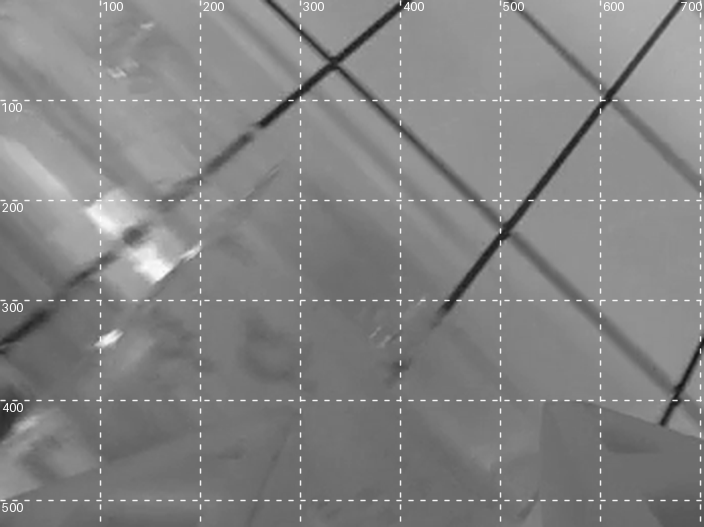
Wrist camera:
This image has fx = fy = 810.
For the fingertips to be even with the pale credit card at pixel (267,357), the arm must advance 8.0cm.
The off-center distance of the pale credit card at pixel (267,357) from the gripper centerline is 3.6cm to the left.
